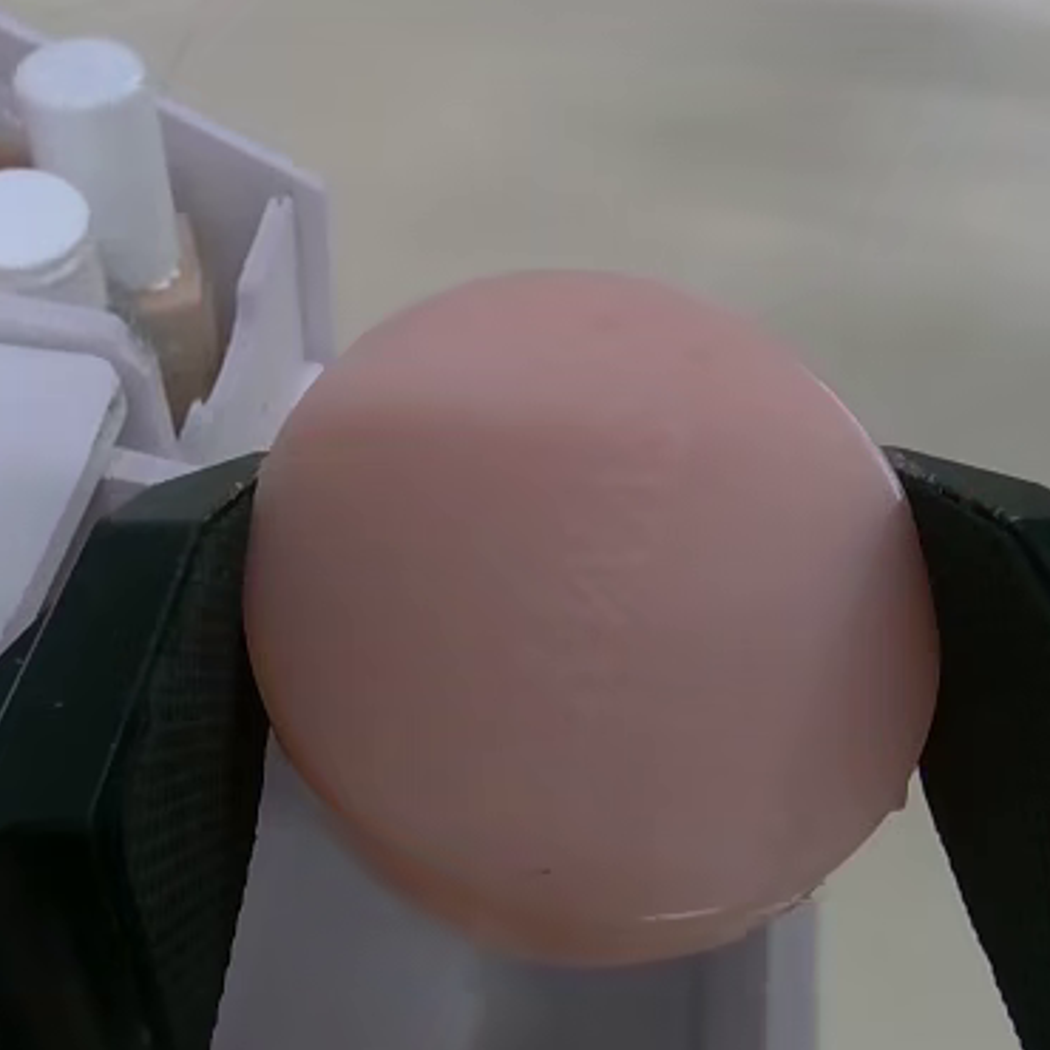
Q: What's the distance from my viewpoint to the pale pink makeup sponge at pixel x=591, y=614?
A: About 83 mm
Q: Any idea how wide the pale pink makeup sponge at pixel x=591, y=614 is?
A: About 52 mm
